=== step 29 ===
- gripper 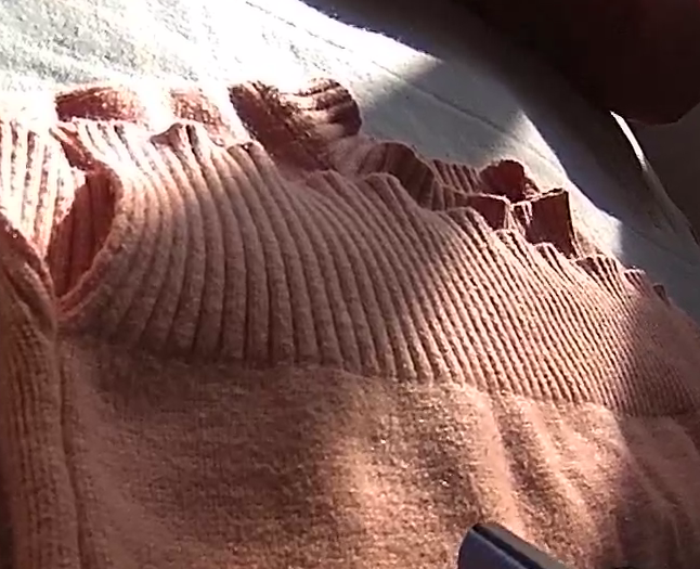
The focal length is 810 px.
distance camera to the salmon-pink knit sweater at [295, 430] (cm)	16.0
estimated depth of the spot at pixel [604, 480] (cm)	23.0
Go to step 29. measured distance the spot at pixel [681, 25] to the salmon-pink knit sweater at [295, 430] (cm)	78.3
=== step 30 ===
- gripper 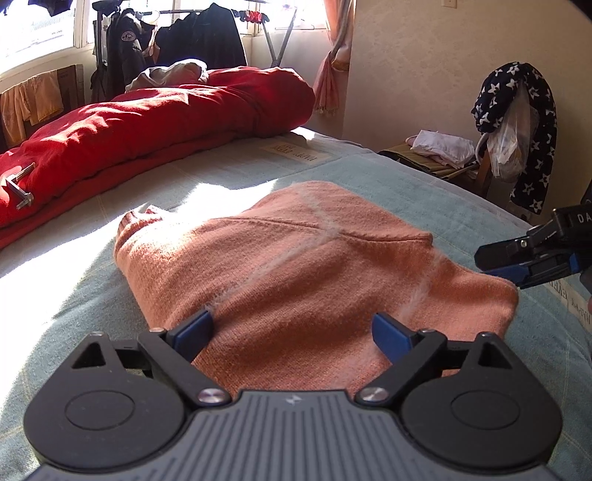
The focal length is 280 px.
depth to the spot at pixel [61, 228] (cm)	30.9
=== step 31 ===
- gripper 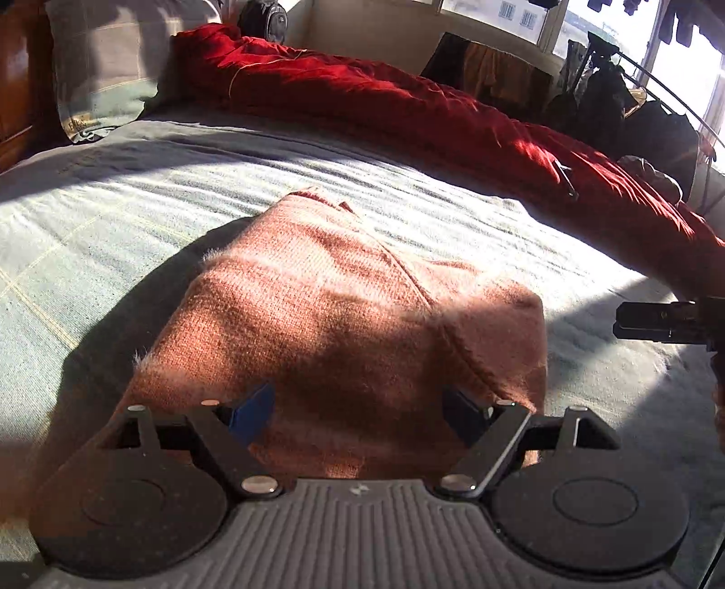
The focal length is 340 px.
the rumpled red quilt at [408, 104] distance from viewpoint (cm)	60.9
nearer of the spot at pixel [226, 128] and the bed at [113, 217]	bed at [113, 217]
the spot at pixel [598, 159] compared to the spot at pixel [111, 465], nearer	spot at pixel [111, 465]
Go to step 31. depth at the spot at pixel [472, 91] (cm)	133.7
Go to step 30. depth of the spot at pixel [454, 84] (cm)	104.8
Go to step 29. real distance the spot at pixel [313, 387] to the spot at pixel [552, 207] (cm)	23.9
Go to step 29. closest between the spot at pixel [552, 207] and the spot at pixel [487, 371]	spot at pixel [487, 371]
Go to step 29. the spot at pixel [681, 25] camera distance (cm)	77.9
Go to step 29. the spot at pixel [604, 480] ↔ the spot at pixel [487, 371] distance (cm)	5.2
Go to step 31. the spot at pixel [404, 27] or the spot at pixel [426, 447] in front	spot at pixel [426, 447]
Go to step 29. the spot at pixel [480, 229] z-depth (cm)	29.4
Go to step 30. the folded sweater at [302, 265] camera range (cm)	17.9
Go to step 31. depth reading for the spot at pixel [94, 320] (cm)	19.2
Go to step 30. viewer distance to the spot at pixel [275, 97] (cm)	60.8
